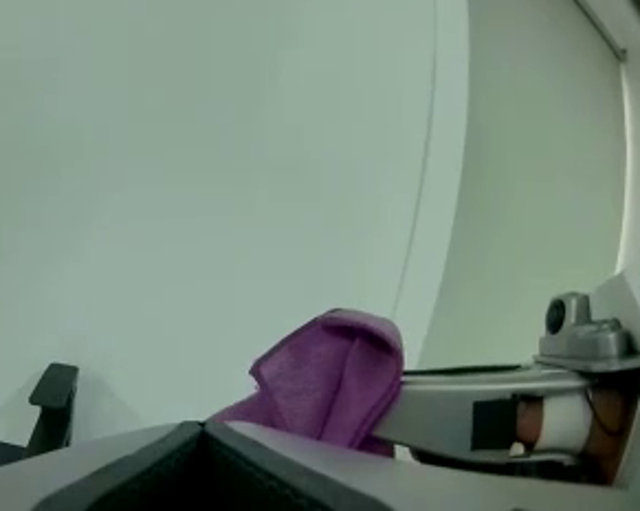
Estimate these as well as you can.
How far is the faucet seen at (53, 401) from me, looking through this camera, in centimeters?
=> 27.6 centimeters.
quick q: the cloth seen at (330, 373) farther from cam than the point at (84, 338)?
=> No.
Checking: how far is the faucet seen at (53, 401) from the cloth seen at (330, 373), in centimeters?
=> 35.1 centimeters.
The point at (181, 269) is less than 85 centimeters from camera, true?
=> Yes.
